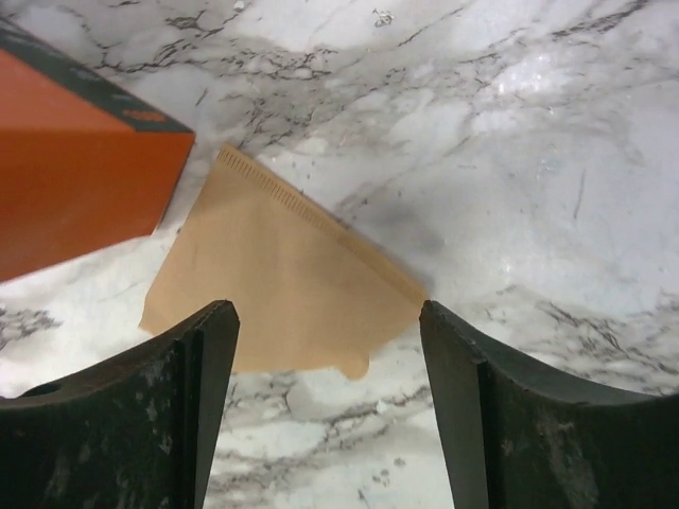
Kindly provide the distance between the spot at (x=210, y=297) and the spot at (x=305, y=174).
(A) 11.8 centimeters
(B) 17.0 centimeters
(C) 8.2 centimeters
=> (C) 8.2 centimeters
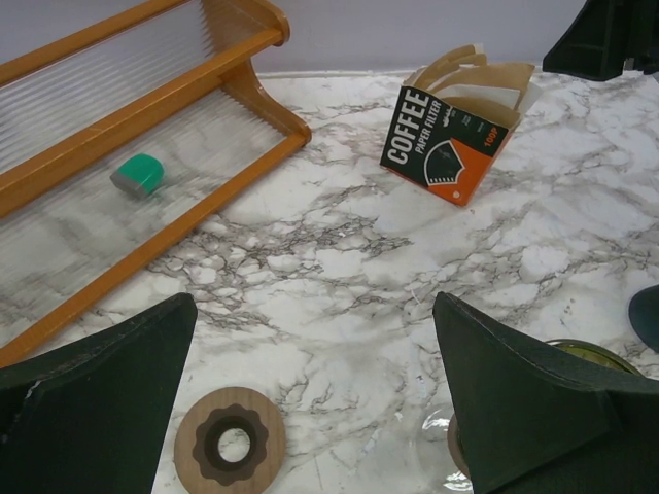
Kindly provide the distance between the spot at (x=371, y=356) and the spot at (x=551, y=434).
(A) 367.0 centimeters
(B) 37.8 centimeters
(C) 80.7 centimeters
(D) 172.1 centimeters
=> (B) 37.8 centimeters
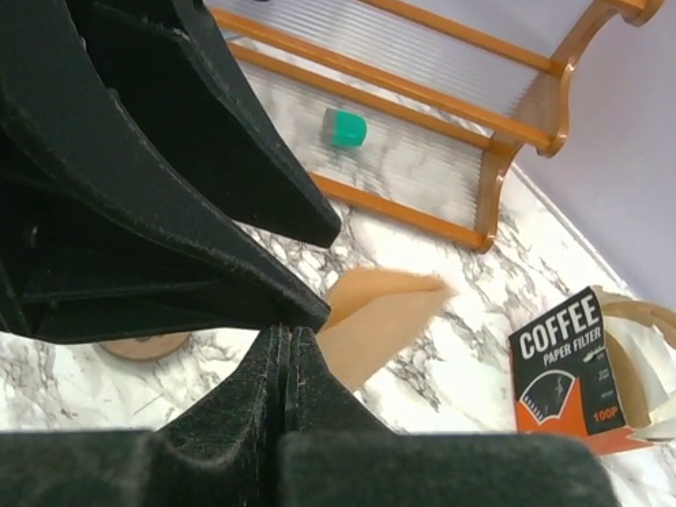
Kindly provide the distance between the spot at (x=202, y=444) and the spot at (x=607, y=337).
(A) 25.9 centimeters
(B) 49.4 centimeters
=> (B) 49.4 centimeters
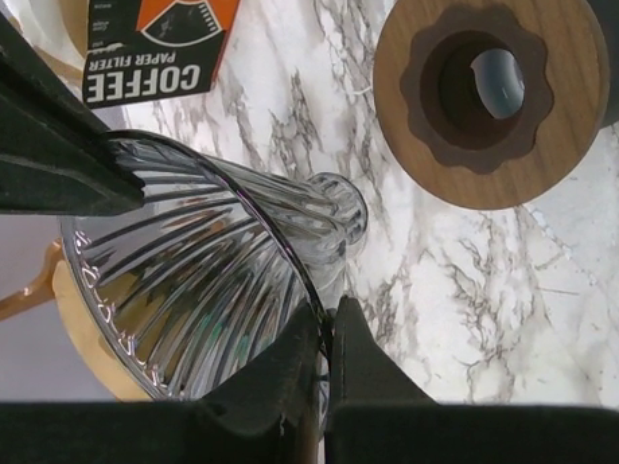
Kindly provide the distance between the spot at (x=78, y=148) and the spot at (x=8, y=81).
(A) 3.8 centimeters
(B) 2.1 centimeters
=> (B) 2.1 centimeters
